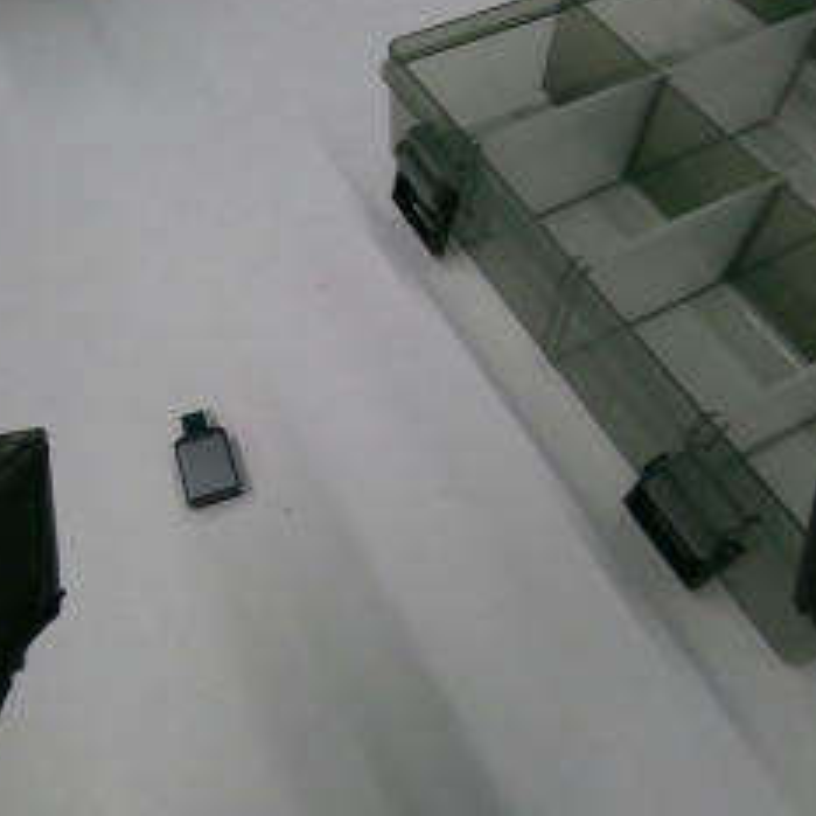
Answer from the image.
the adapter aperture needed	1.6cm
